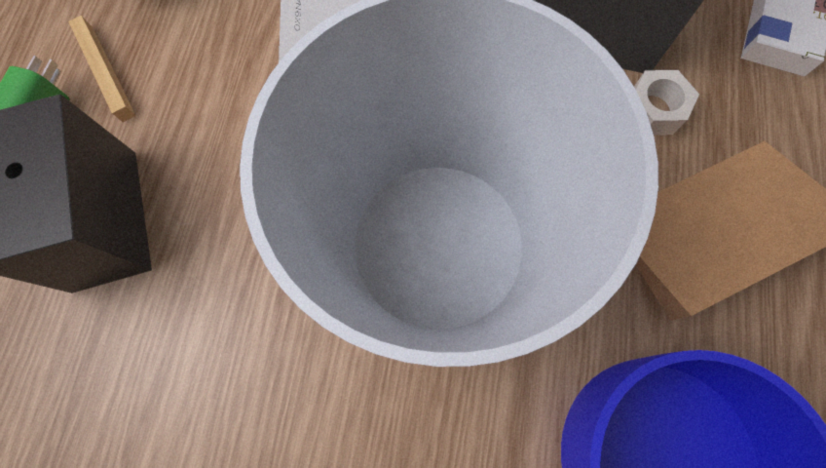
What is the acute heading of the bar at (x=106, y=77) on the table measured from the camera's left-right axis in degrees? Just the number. 59
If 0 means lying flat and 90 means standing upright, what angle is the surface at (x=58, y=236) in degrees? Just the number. 1
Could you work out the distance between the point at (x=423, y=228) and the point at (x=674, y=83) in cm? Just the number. 19.8
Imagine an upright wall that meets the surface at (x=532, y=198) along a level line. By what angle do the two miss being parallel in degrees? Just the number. 9
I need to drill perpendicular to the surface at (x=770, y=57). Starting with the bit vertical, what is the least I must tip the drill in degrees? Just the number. 90
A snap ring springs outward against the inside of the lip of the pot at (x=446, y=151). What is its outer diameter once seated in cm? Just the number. 15.1
